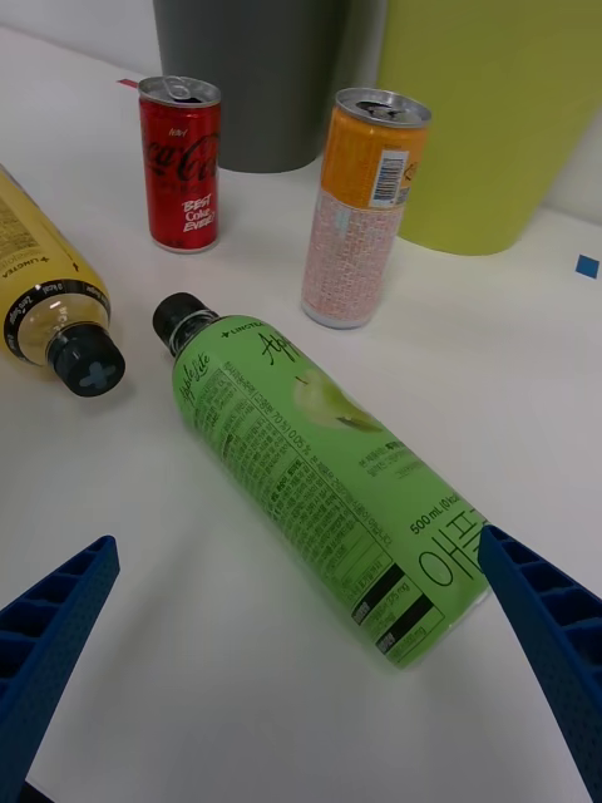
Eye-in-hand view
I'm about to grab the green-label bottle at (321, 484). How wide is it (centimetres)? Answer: 5.9 cm
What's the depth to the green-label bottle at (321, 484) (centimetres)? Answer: 18.4 cm
